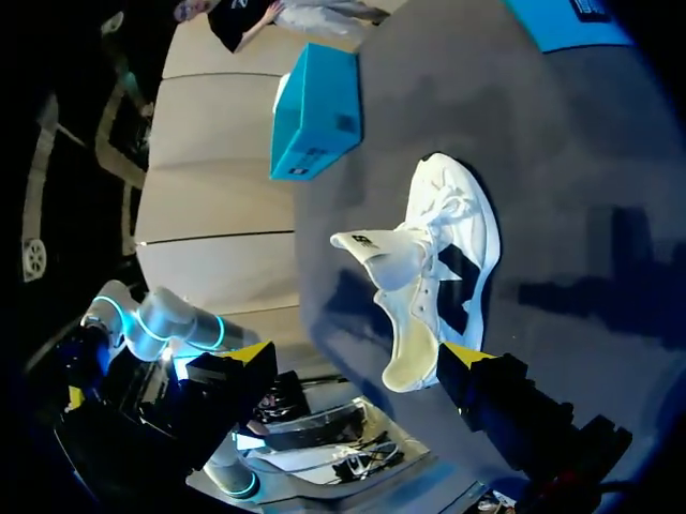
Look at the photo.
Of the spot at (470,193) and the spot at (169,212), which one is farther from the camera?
the spot at (169,212)
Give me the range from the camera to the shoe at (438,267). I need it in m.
0.21 m
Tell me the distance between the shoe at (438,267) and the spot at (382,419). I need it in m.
2.33 m
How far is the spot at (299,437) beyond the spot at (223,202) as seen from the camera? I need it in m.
0.65 m
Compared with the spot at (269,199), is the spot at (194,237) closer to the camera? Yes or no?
yes
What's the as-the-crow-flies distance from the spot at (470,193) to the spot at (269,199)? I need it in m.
1.70 m
